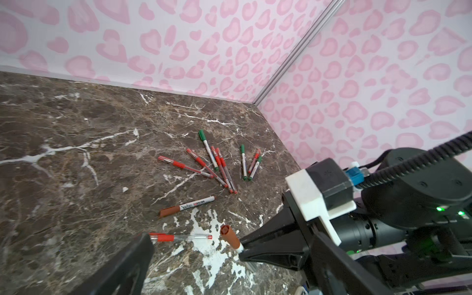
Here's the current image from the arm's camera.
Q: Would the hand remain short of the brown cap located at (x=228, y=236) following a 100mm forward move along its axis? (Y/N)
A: N
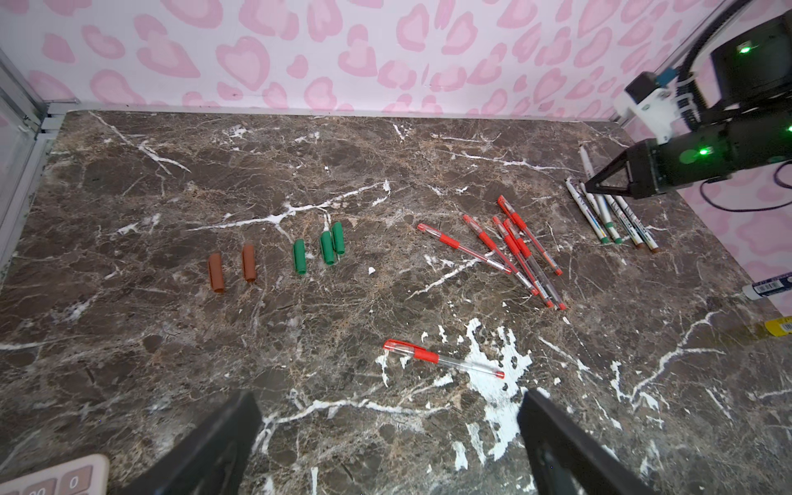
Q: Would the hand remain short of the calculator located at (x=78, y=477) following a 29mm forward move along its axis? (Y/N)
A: Y
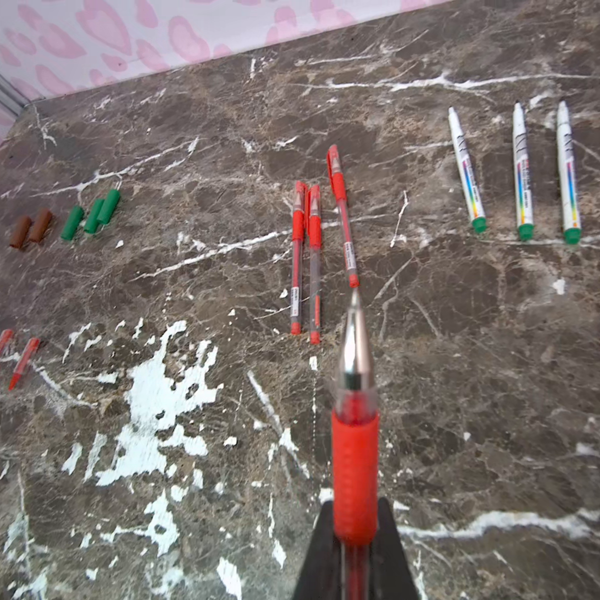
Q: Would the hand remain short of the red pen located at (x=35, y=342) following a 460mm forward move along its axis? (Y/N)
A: N
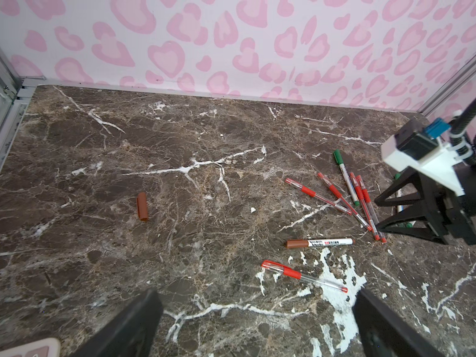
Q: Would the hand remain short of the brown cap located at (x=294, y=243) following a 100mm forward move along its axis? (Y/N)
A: Y
